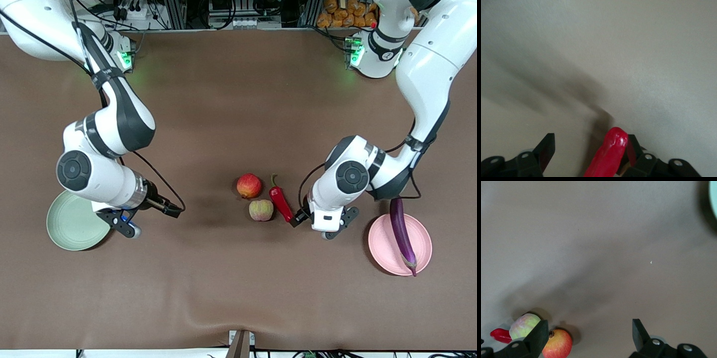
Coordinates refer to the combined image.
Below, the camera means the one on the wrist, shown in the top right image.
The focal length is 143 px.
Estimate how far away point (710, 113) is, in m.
0.22
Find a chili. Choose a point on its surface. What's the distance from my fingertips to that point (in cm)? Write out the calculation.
Where the fingertips would meet: at (591, 144), depth ≈ 16.4 cm
Chili: at (608, 155), depth ≈ 18.2 cm
Ahead = object depth − fingertip depth = 18.2 − 16.4 = 1.8 cm
Right of the fingertips ≈ 2.0 cm
Down from the fingertips ≈ 2.1 cm
Straight-line distance = √(ahead² + right² + down²) = √(1.8² + 2.0² + 2.1²) = 3.4 cm
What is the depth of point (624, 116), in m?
0.21
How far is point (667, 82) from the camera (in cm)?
20.6
